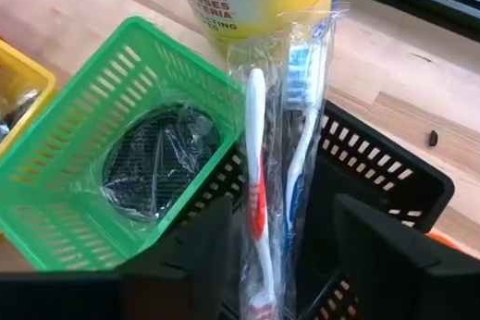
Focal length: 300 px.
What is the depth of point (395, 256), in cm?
6.8
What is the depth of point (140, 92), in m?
0.235
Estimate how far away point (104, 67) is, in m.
0.201
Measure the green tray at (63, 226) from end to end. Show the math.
Real size ≈ 15.2 cm
Opposite edges: (26, 257), (203, 60)
Size in pixels = √((203 - 26)² + (257 - 60)²) = 265 px
